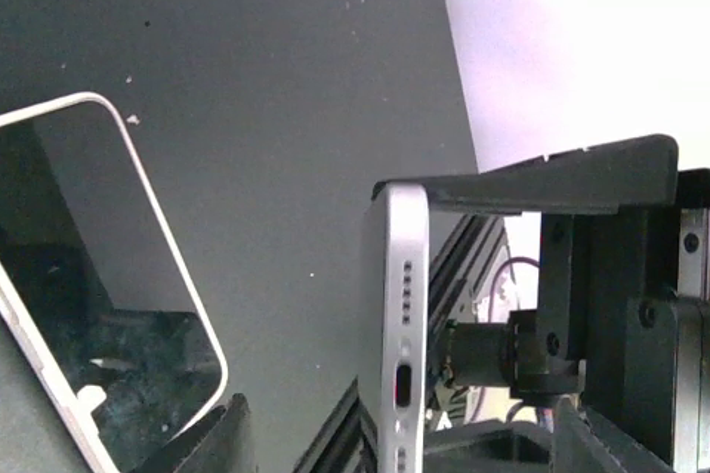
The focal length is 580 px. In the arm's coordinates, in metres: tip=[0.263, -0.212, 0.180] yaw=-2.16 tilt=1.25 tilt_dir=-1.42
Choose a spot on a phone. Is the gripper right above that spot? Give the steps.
Phone: pixel (40, 188)
Where the gripper would land: (398, 436)
Error right in the picture ~ 0.031 m, after correcting for the viewing angle (in raw pixels, the point is left of the landing spot)
Error up in the picture ~ 0.076 m
Picture right, in the arm's axes = (cos(yaw), sin(yaw)) = (cos(-2.16), sin(-2.16)) = (-0.556, -0.831)
Picture up, in the arm's axes = (-sin(yaw), cos(yaw)) = (0.831, -0.556)
Move = error right * picture right + error up * picture up = 0.031 * (-0.556, -0.831) + 0.076 * (0.831, -0.556) = (0.046, -0.068) m
New position = tip + move = (0.263, -0.212) + (0.046, -0.068) = (0.309, -0.280) m
Length of the move = sqrt(0.046**2 + (-0.068)**2) = 0.082 m
Lined up (within 0.02 m)? 0.082 >= 0.02, so no
